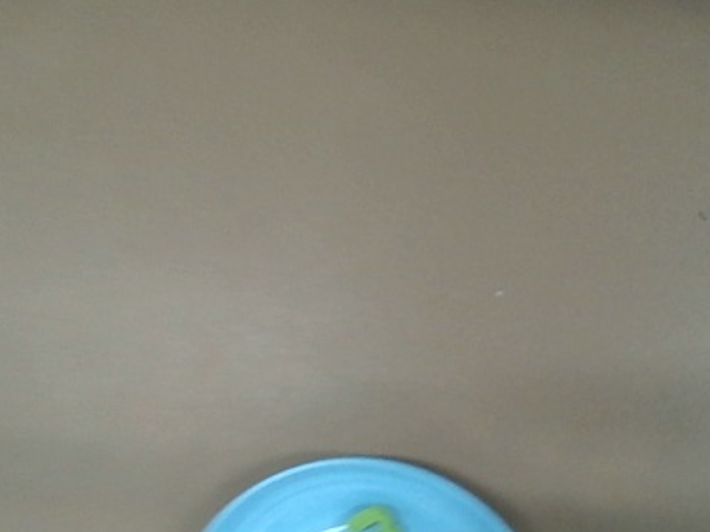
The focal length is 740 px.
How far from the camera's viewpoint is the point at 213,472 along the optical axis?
1.307 ft

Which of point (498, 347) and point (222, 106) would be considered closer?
point (498, 347)

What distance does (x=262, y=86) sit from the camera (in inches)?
16.88

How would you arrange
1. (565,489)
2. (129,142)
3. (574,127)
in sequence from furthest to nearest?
(129,142)
(574,127)
(565,489)

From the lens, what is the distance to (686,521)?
0.369m

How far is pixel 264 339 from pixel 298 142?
0.112 metres

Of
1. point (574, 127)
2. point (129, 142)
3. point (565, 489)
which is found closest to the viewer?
point (565, 489)

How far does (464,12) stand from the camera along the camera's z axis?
16.59 inches

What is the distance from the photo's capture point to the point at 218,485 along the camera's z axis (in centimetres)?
39.7

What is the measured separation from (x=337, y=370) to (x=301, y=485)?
0.065 m

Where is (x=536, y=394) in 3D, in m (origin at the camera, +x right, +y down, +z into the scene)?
(0.095, 0.068, 0.386)

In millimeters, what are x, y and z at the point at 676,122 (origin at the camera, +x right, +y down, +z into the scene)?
(166, -73, 399)

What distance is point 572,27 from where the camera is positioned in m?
0.413

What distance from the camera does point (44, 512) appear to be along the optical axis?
40.5cm

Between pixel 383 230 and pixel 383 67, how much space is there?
9.1cm

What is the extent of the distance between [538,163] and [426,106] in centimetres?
6.8

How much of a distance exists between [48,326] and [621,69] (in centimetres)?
34.9

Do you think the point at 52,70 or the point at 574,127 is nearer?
the point at 574,127

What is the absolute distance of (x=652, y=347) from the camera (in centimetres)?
38.4

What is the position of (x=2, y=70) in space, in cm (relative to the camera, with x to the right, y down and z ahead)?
(-21.5, -11.9, 44.9)

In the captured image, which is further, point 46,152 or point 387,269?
point 46,152

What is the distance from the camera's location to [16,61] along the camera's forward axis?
44.9 centimetres

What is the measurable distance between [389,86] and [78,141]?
0.185 metres
